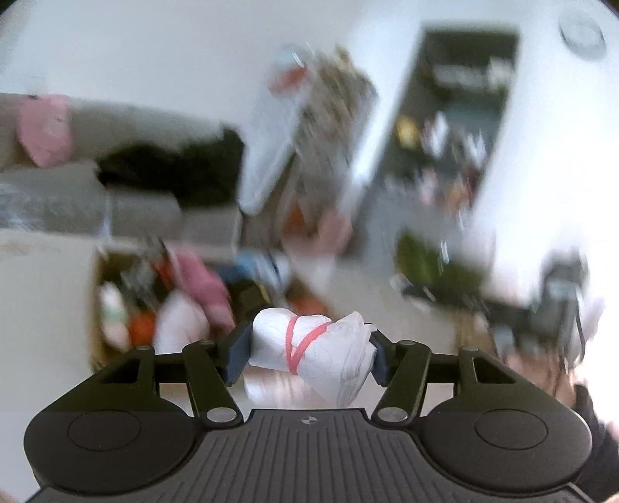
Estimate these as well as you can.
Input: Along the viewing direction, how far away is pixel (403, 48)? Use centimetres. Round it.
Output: 138
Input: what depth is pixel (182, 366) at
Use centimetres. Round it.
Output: 9
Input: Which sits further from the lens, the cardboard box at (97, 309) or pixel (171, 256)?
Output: pixel (171, 256)
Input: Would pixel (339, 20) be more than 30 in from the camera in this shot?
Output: Yes
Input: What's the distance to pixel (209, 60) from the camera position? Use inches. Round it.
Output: 53
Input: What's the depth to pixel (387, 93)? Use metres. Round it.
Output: 1.50
